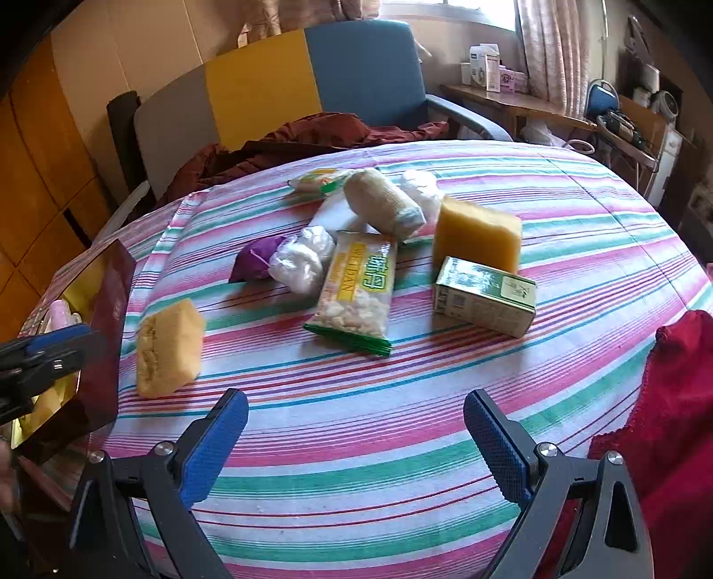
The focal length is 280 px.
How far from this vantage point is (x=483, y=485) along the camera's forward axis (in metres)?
0.12

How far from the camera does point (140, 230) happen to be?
405mm

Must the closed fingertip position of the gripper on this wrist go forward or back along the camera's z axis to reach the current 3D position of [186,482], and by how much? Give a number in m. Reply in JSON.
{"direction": "back", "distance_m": 0.074}

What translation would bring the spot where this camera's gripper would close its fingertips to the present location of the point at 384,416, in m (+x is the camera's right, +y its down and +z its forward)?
(0.017, 0.026, 0.026)

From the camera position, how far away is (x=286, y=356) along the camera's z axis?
0.626 feet

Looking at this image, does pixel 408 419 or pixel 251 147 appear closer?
pixel 408 419

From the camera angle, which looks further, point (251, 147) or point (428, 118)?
point (428, 118)

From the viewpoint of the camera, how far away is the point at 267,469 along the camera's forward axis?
141 millimetres

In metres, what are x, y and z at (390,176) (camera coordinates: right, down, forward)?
(0.048, -0.184, 0.338)

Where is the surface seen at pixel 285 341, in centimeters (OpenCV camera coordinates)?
(-5.1, 2.2, 19.8)

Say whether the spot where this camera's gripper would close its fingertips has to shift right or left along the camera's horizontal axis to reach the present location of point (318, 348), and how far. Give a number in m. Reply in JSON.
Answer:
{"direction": "left", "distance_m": 0.026}

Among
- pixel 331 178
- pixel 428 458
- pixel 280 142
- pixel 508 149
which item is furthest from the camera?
pixel 280 142

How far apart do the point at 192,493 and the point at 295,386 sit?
0.12m

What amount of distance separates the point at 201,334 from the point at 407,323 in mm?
167

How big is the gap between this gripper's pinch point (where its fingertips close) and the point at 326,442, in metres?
0.05

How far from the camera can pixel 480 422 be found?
0.306 ft

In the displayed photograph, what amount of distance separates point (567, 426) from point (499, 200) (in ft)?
0.87

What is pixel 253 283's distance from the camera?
0.798ft

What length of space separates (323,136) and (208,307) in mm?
446

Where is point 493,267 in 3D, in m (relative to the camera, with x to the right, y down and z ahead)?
(0.106, -0.034, 0.188)

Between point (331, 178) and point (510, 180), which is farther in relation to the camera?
point (510, 180)

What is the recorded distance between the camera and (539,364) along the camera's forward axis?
0.16 metres

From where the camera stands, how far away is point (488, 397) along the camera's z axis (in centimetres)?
9.7

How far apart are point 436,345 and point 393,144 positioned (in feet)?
1.33

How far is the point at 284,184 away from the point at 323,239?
218 millimetres

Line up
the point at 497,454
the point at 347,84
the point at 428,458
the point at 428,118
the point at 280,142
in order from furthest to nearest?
the point at 428,118 → the point at 347,84 → the point at 280,142 → the point at 428,458 → the point at 497,454

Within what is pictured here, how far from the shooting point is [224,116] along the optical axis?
0.70m
